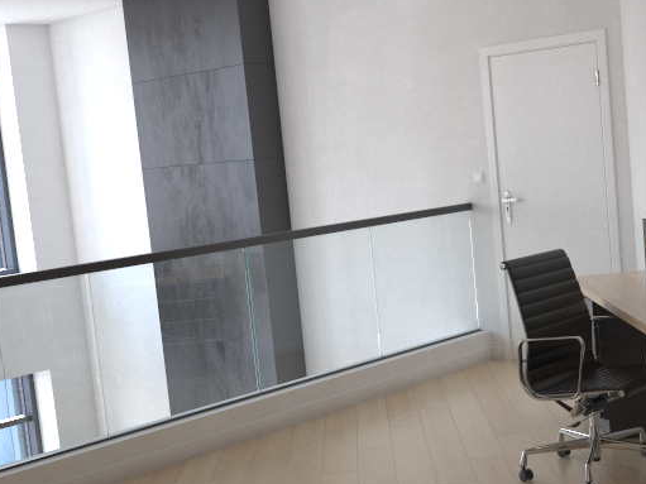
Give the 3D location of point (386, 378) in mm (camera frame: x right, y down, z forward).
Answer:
(396, 856, 6992)

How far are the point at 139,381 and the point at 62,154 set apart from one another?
5955 mm

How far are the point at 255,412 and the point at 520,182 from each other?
242 cm

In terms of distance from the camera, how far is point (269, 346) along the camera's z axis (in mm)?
6461

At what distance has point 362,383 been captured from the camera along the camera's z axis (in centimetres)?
685

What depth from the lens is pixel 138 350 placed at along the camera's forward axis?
19.2 ft

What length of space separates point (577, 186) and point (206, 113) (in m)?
3.37

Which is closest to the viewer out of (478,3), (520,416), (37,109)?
(520,416)

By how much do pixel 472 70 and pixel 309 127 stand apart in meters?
1.67

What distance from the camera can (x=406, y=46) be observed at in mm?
7953

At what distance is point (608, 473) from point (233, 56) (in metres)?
5.03

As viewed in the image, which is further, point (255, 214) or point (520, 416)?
point (255, 214)

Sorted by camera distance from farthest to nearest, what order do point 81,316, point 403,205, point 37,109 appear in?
point 37,109
point 403,205
point 81,316

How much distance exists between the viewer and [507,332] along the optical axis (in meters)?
7.60

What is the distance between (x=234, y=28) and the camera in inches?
345

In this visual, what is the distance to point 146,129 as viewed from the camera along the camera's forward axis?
978 centimetres

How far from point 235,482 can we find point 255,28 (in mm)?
4427

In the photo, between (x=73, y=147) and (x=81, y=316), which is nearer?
(x=81, y=316)

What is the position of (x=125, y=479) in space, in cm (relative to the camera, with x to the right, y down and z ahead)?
(-98, 119, 566)

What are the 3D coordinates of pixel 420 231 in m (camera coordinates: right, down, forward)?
(0.64, -0.07, 7.36)

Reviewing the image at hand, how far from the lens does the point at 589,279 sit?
5807mm

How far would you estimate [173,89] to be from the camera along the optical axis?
942 centimetres

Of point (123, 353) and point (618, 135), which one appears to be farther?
point (618, 135)
